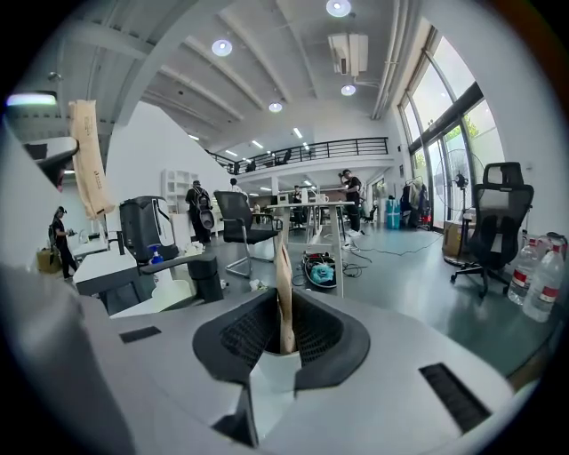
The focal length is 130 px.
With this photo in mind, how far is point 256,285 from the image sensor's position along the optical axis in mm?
1139

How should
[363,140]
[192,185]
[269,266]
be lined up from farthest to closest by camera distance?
[363,140]
[192,185]
[269,266]

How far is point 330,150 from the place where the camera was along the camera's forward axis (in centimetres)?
534.4

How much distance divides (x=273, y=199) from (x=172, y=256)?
135.64 inches

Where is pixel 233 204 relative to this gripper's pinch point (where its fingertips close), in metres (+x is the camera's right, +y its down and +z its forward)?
(-0.621, -0.308, 1.468)

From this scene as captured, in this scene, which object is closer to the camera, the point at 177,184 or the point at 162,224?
the point at 162,224

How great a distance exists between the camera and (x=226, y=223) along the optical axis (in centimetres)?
141.7

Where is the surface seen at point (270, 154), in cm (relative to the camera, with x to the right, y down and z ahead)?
(-75.3, -379.0, 662.9)

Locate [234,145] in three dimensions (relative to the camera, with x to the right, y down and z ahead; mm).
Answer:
(-2856, -4541, 6692)

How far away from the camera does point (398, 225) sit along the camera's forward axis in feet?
11.147

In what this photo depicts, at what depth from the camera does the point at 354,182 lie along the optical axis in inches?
110.36

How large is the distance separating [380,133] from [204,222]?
7.279m

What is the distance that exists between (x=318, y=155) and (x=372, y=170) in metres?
2.650

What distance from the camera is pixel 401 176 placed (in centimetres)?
384.9

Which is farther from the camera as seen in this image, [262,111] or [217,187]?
[262,111]

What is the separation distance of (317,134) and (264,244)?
551.0cm

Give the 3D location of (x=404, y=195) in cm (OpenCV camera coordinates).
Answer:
(377.0, -96.4, 336.1)

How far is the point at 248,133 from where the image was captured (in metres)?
6.298

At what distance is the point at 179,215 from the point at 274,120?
6.209 meters

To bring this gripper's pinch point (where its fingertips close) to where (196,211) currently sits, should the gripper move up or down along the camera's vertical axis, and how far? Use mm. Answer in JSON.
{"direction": "up", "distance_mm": 387}

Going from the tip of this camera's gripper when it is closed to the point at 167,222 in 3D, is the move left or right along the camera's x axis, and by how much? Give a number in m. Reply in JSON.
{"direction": "left", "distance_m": 1.913}

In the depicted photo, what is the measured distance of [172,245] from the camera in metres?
1.853

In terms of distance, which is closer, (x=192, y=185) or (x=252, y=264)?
(x=252, y=264)

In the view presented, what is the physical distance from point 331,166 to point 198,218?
5296 mm

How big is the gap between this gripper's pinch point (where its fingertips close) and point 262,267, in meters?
1.595

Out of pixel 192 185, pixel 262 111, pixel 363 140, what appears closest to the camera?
pixel 192 185

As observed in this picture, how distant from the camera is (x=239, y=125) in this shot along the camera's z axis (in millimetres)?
6319
